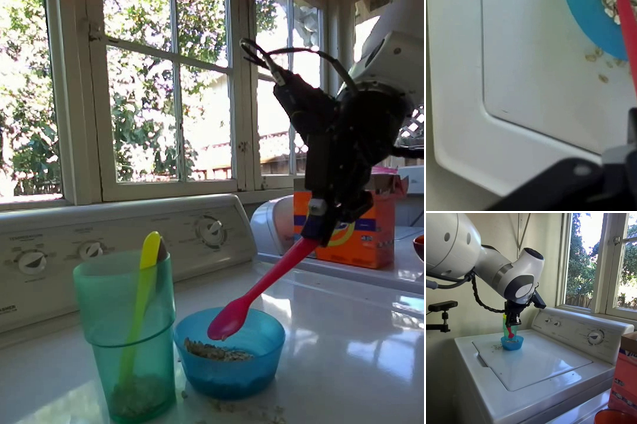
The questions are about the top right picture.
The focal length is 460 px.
What's the depth of pixel (628, 100) in this frame? No need to be exact. Reply in plain English.
Answer: The camera is 34 cm from pixel (628, 100).
Based on this photo, what's the distance between pixel (628, 100) and pixel (606, 123)? No need to be exact. Reply in plain English.
Answer: Estimated: 3 cm.
Could you check which is nearer to the camera, pixel (606, 123) or pixel (471, 39)? Reply in plain English.
Answer: Closer: pixel (606, 123)
Can you see whether pixel (566, 10) or pixel (489, 201) is farther from the camera? Reply in plain English.
Answer: Probably pixel (489, 201).
Estimate depth: pixel (535, 6). No need to be exact. Reply in plain English.
Answer: Somewhere near 39 cm.
